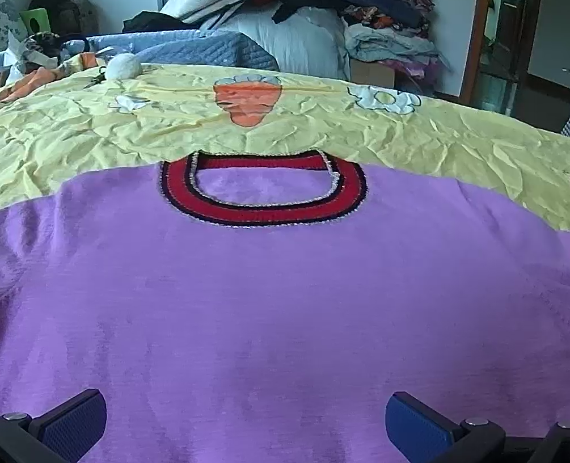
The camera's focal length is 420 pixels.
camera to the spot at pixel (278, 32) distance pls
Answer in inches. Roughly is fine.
It's roughly 66 in from the lens.
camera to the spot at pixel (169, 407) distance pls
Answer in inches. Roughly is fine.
It's roughly 7 in from the lens.
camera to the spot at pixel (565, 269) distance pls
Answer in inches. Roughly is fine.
It's roughly 11 in from the lens.
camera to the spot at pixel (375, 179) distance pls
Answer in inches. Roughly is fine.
It's roughly 15 in from the lens.
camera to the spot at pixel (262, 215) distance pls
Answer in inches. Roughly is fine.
It's roughly 13 in from the lens.
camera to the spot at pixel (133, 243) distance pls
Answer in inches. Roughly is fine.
It's roughly 11 in from the lens.
